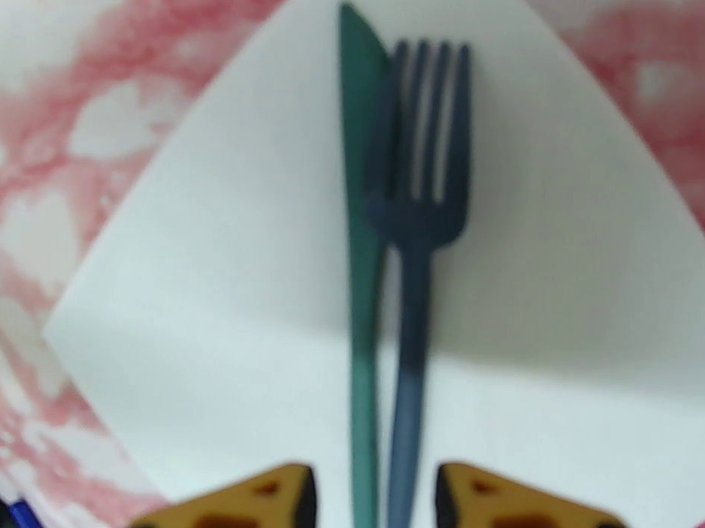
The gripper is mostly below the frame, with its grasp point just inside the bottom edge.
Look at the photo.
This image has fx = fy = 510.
Determine the axial distance between the fingertips and the fork near 413,194. Answer in m. Format: JSON
=> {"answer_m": 0.040}
Determine the left-right offset of the fork near 413,194 from the fingertips. Answer in m. Format: JSON Positive means left.
=> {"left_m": -0.006}
